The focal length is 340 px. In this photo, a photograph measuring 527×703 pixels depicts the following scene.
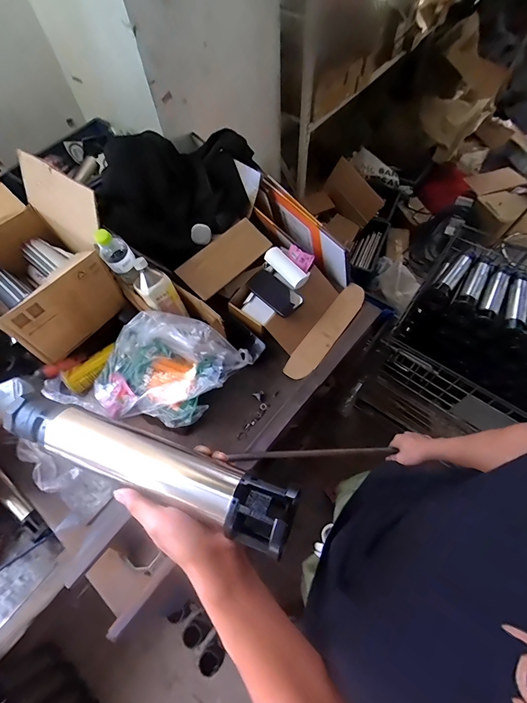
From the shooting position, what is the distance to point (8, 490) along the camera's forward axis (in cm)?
82.4

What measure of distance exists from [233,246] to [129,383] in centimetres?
50.1

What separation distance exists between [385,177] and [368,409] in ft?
5.34

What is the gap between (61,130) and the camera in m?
1.37

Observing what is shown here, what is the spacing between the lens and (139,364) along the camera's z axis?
85.5 cm

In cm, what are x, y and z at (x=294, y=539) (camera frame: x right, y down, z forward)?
(11.9, 71.9, 129.3)

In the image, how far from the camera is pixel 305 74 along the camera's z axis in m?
1.53

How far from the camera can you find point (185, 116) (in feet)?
4.03

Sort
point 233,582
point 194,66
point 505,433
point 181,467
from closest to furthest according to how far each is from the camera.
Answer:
point 233,582
point 181,467
point 505,433
point 194,66

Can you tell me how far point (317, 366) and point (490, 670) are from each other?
0.72 metres

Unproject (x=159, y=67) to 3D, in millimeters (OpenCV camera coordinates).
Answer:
(-319, -870, 1036)

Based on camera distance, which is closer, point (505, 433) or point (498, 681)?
point (498, 681)

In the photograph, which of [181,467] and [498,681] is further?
[181,467]

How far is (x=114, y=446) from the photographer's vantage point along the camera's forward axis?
0.38 m

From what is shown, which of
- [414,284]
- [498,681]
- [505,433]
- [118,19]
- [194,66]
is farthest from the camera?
[414,284]

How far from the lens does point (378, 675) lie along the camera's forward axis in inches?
10.25

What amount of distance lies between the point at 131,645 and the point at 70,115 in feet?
6.72

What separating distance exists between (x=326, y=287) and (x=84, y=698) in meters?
1.59

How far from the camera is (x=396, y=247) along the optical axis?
6.790 feet

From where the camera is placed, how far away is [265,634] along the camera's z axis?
313 millimetres

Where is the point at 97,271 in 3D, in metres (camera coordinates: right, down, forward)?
(-0.400, -0.193, 0.815)

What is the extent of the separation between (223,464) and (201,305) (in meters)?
0.57
